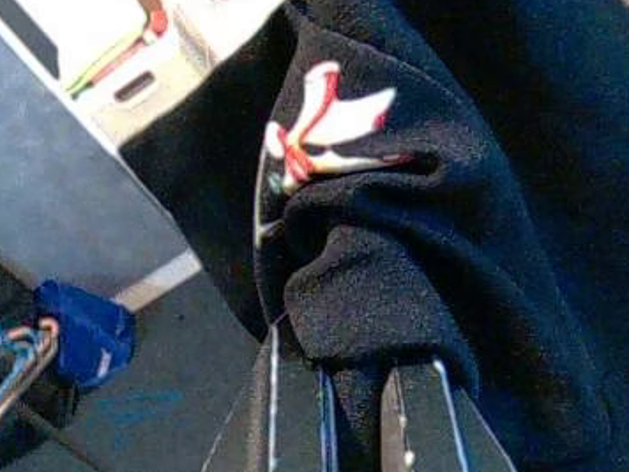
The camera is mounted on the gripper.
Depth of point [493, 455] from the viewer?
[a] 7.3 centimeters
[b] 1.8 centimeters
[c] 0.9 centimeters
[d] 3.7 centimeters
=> [a] 7.3 centimeters
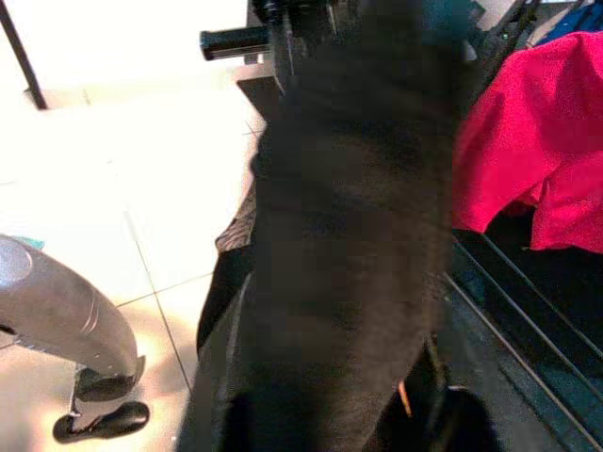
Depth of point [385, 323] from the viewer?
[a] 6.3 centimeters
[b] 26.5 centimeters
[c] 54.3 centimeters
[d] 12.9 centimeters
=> [a] 6.3 centimeters
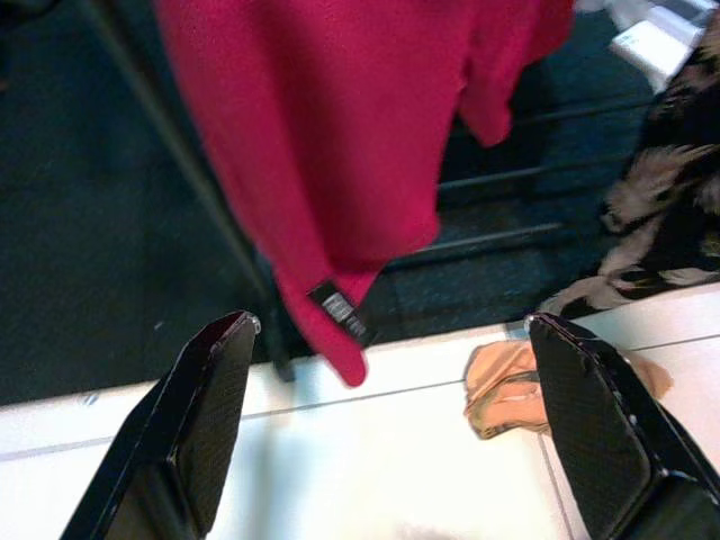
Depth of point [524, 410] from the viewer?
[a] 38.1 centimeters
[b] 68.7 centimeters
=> [b] 68.7 centimeters
